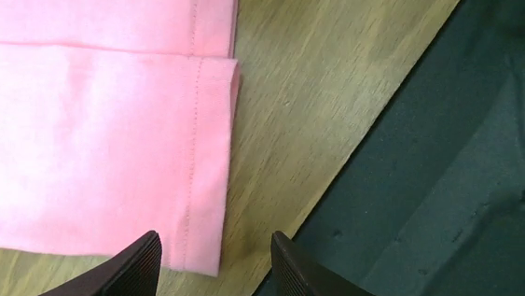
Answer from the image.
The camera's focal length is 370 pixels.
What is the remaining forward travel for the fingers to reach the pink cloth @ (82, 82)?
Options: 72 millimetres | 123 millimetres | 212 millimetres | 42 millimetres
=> 72 millimetres
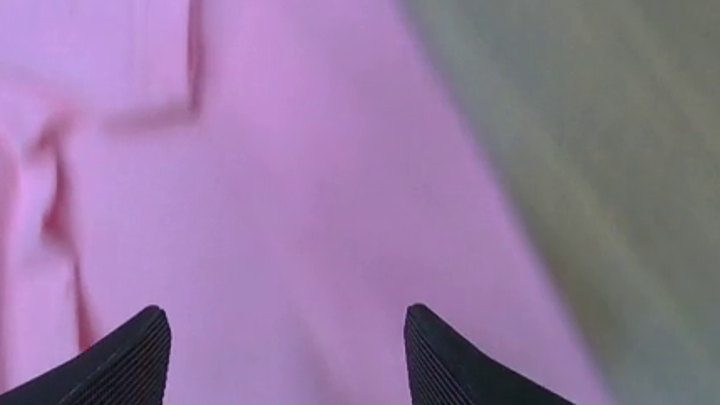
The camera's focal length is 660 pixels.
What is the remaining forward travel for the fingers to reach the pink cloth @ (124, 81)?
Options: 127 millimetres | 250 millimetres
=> 127 millimetres
